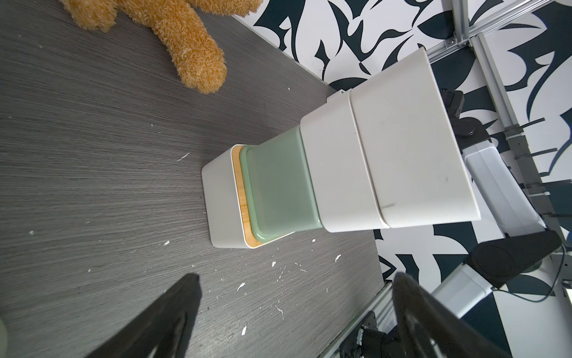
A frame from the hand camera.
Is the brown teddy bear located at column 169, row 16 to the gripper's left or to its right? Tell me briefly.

left

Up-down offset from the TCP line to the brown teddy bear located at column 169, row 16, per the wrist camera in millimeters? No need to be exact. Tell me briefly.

Target offset 141 millimetres up.

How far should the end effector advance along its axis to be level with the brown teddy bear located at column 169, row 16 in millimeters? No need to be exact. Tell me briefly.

About 266 millimetres along the axis.

